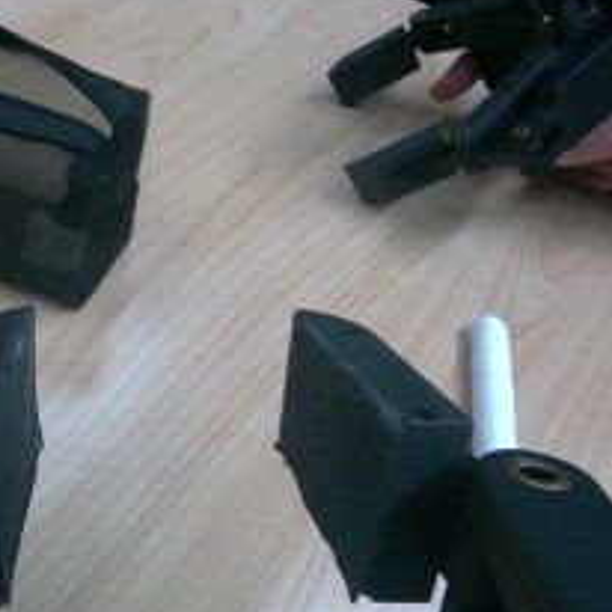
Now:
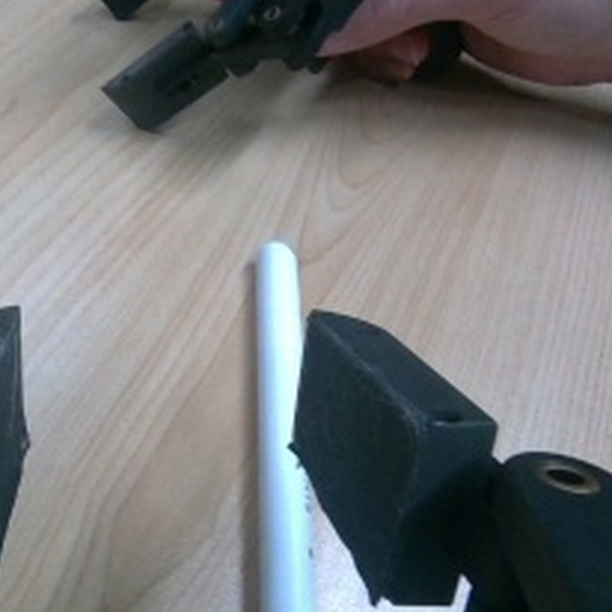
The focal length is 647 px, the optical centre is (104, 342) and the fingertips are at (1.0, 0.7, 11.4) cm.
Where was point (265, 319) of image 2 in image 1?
[483, 381]
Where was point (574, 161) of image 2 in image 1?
out of view
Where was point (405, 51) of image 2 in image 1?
out of view
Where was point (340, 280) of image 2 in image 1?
[540, 356]
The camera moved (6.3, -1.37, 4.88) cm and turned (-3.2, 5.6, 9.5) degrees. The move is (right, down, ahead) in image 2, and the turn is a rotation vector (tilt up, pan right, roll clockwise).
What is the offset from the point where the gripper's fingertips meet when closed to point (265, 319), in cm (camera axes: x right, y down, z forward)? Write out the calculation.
In image 1: (483, 381)
Lens distortion: small
Corrected for the turn = (483, 381) rotated by (3.2, -5.6, -9.5) degrees = (401, 289)
Disparity in x = 401 − 265 = 136 px
Pixels from centre = 401 − 104 = 297 px
Depth = (focal length × move right − pixels from centre × move ahead) ÷ disparity = (647 × 6.3 − 297 × 4.88) ÷ 136 = (4076.1 − 1449.36) ÷ 136 = 2626.74 ÷ 136 = 19.3 cm
Right of the camera = (x − centre x) × depth ÷ focal length = (265 − 104) × 19.3 ÷ 647 = 4.8 cm
Down from the camera = (y − centre y) × depth ÷ focal length = (319 − 342) × 19.3 ÷ 647 = -0.7 cm
Offset = (right, down, depth) − fingertips = (4.8, -0.7, 19.3) − (1.0, 0.7, 11.4) = (3.8, -1.4, 7.9) cm
If I closed now, would that point be between the fingertips? no
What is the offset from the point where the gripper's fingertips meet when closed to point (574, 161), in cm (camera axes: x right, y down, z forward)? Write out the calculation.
In image 1: out of view, so can't triangulate
Estimated depth ≈ 25.4 cm
Right of the camera ≈ 18.7 cm
Down from the camera ≈ -7.2 cm
Offset = (right, down, depth) − fingertips = (18.7, -7.2, 25.4) − (1.0, 0.7, 11.4) = (17.7, -7.9, 14.0) cm
If I closed now, would that point be between the fingertips? no
